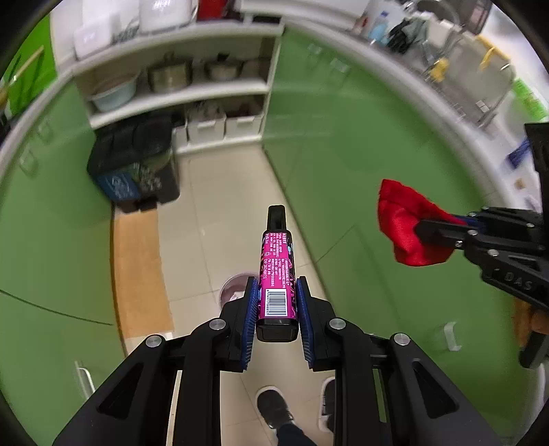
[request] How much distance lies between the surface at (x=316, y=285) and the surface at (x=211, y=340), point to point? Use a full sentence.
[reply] A string stretched from the surface at (x=316, y=285) to the surface at (x=211, y=340) would measure 35.1 inches.
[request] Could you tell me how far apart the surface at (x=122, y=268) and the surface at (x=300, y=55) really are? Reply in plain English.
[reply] Straight-line distance, the surface at (x=122, y=268) to the surface at (x=300, y=55): 45.6 inches.
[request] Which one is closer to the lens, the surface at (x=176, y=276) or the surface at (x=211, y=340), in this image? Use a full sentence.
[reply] The surface at (x=176, y=276) and the surface at (x=211, y=340) differ in depth, and the closer of them is the surface at (x=211, y=340).
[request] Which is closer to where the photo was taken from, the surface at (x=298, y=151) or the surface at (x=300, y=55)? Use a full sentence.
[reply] Looking at the surface at (x=298, y=151) and the surface at (x=300, y=55), the camera sits closer to the surface at (x=300, y=55).
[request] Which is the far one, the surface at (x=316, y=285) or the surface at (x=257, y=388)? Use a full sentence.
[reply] From the camera's viewpoint, the farther of the surface at (x=316, y=285) and the surface at (x=257, y=388) is the surface at (x=316, y=285).
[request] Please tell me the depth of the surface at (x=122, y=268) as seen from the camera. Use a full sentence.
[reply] The estimated depth of the surface at (x=122, y=268) from the camera is 31.2 inches.
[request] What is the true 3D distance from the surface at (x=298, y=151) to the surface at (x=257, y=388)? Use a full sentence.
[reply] From the surface at (x=298, y=151) to the surface at (x=257, y=388) it is 38.5 inches.
